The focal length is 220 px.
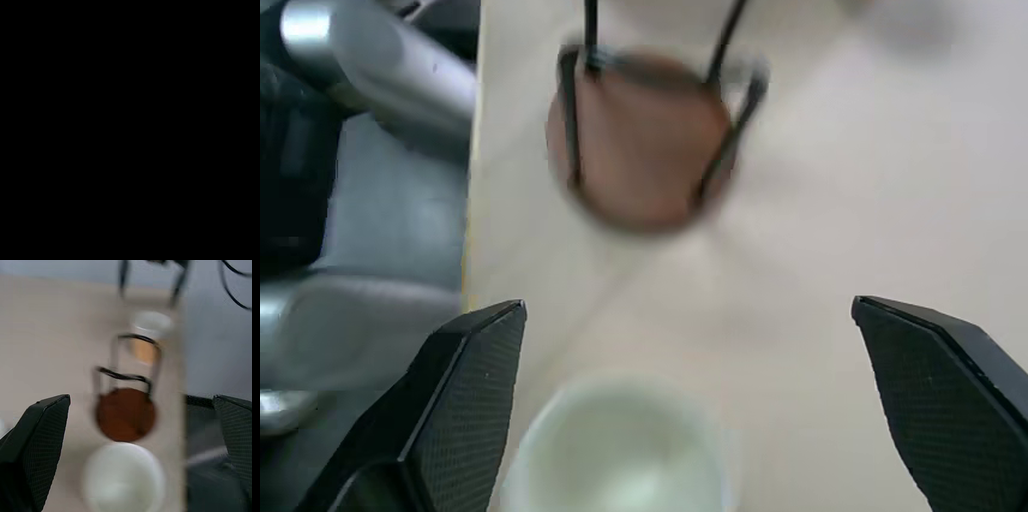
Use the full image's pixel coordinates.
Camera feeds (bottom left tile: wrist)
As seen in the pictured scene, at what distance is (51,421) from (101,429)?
0.255 metres

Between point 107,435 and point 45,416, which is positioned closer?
point 45,416

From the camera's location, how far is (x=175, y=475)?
0.287m

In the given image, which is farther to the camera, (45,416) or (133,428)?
(133,428)

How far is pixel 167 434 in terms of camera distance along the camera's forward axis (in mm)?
330

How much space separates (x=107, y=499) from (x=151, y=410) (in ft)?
0.485

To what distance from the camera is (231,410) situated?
0.090 m

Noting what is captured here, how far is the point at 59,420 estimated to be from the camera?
88mm

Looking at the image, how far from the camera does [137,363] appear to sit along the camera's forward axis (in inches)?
17.03

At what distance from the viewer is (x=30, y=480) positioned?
0.205ft

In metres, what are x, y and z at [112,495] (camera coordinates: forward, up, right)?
(0.258, -0.132, -0.017)

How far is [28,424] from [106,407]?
280 mm

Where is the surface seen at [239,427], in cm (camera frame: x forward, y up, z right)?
(8.4, -1.6, 4.4)

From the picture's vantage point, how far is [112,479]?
0.820ft

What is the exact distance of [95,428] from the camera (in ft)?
1.074

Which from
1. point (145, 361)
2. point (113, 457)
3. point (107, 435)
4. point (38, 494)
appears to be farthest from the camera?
point (145, 361)

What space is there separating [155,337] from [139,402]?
125 millimetres
